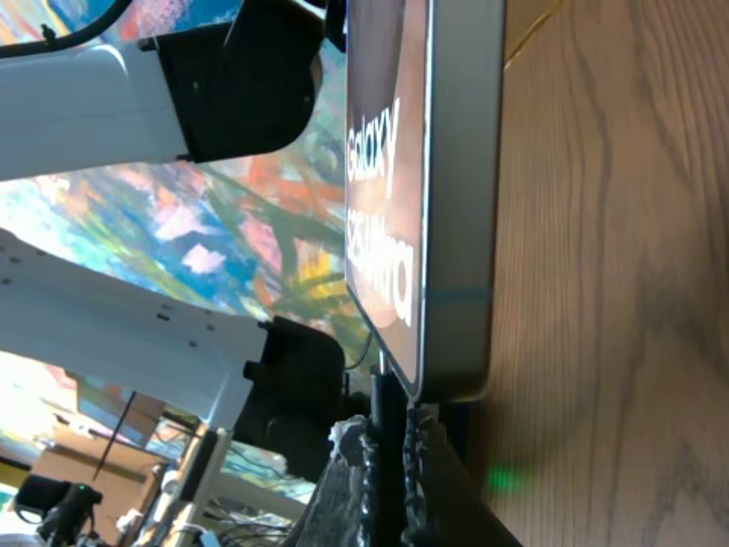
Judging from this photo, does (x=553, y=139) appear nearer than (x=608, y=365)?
No

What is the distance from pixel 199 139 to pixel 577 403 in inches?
10.05

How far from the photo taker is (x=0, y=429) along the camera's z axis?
3.428 m

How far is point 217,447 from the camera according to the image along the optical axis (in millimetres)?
1362

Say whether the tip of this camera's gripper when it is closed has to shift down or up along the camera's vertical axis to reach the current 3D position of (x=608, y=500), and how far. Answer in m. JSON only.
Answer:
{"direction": "down", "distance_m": 0.080}

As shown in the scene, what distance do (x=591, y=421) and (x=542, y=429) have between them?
0.039m

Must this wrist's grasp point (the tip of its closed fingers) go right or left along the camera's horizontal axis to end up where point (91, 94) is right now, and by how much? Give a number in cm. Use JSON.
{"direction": "left", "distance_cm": 12.4}

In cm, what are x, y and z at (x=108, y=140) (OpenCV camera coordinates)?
(-11.8, -6.2, 23.0)

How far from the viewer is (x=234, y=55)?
209 millimetres

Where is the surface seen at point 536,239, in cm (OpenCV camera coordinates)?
(14.7, -2.9, 41.5)

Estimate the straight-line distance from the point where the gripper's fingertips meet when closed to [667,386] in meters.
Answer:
0.211

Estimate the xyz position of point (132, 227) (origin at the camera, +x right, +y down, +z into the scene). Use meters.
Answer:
(-0.596, -0.120, 1.281)

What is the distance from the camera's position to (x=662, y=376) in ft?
0.811

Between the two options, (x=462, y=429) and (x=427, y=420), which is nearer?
(x=427, y=420)

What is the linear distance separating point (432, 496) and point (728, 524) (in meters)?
0.197

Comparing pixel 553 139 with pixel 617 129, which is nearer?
pixel 617 129

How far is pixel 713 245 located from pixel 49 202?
4.783ft

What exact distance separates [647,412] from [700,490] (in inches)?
1.81

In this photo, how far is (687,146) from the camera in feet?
0.993

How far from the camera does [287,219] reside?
1.110m

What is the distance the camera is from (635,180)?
334 millimetres

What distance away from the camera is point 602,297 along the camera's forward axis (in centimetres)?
31.4

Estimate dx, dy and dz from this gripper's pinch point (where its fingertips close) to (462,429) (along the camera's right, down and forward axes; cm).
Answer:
(7.4, 8.7, 28.7)

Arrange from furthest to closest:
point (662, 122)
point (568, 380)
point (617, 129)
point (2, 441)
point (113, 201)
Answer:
point (2, 441)
point (113, 201)
point (617, 129)
point (662, 122)
point (568, 380)

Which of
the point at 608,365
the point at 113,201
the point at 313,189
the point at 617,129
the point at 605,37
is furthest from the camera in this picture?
the point at 113,201

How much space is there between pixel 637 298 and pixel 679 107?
0.143m

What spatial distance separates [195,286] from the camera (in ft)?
4.691
